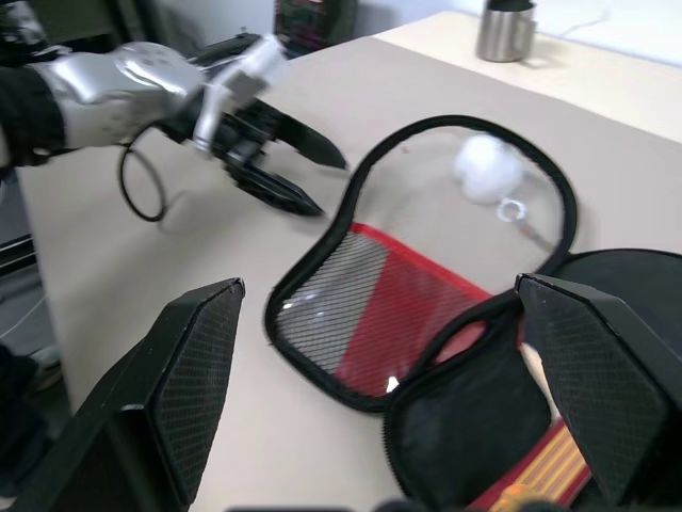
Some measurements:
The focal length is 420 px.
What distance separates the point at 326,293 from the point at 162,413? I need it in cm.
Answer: About 25.6 centimetres.
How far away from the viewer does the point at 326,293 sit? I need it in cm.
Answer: About 31.8 centimetres.
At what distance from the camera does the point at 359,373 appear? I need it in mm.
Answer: About 273 millimetres.
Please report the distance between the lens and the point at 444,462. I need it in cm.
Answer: About 22.5 centimetres.
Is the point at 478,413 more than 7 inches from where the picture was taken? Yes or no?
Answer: Yes.
